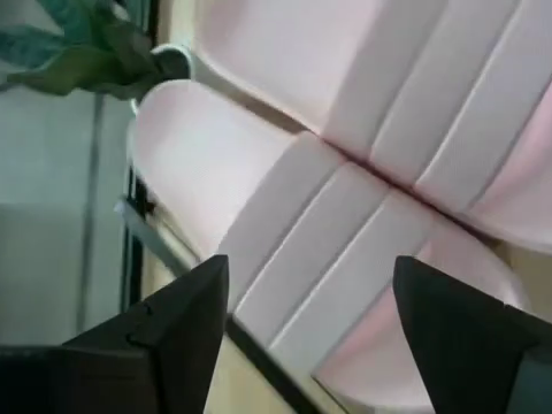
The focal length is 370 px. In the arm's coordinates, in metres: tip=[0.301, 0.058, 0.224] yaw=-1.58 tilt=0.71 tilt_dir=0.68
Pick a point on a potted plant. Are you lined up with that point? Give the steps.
Potted plant: pixel (100, 58)
Spot straight below the gripper: (392, 275)
Gap right in the image ≈ -0.219 m
Gap up in the image ≈ 0.175 m
Image right, in the arm's axes = (cos(yaw), sin(yaw)) = (cos(-1.58), sin(-1.58)) = (-0.009, -1.000)
Image up, in the arm's axes = (-sin(yaw), cos(yaw)) = (1.000, -0.009)
Move = gap right × image right + gap up × image up = -0.219 × (-0.009, -1.000) + 0.175 × (1.000, -0.009) = (0.177, 0.217) m
Goal = tip + move = (0.301, 0.058) + (0.177, 0.217) = (0.478, 0.275) m
Distance to move = √(0.177² + 0.217²) = 0.280 m
Lined up (within 0.02 m)? 0.280 ≥ 0.02, so no
